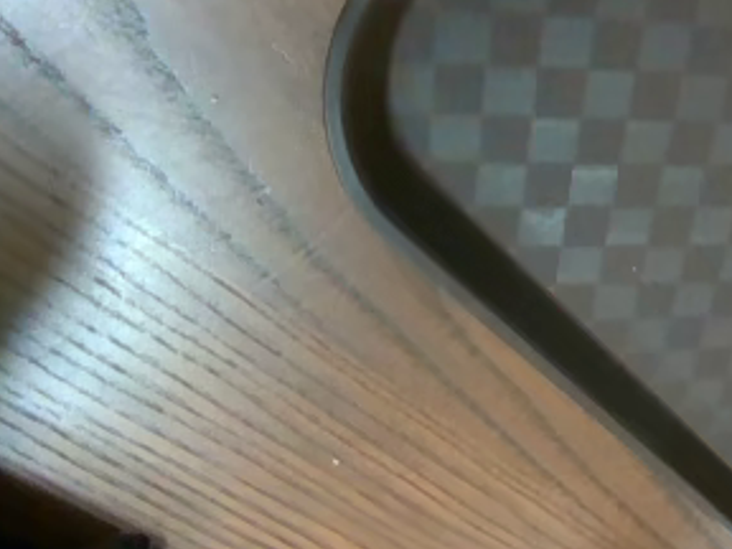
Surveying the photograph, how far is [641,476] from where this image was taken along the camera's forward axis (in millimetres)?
276

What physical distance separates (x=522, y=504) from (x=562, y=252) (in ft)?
0.335

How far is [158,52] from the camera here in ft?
0.628

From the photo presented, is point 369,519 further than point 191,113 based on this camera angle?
Yes

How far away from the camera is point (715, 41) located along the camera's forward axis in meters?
0.191

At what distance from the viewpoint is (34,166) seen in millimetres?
205

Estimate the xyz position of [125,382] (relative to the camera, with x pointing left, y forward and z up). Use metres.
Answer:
(0.062, 0.240, -0.029)

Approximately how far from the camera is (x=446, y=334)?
237 millimetres

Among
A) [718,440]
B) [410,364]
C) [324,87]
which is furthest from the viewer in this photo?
[718,440]

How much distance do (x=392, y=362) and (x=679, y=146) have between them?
10.1 cm

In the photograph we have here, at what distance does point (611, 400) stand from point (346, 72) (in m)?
0.130

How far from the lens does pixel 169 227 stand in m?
0.215

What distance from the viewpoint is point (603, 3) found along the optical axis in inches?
7.30

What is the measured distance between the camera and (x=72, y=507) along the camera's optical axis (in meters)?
0.264

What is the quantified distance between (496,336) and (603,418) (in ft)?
0.141

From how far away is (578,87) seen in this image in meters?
0.196

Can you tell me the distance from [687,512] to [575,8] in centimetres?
19.5

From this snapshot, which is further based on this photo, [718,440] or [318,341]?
[718,440]

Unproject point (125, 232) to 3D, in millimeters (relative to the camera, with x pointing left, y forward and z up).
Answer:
(56, 215, 10)

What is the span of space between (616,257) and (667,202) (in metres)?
0.021

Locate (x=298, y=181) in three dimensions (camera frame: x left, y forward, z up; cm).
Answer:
(1.5, 20.9, 2.3)

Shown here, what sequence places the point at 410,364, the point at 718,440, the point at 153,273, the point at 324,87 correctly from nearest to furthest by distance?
the point at 324,87 < the point at 153,273 < the point at 410,364 < the point at 718,440

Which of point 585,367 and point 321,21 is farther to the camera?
point 585,367
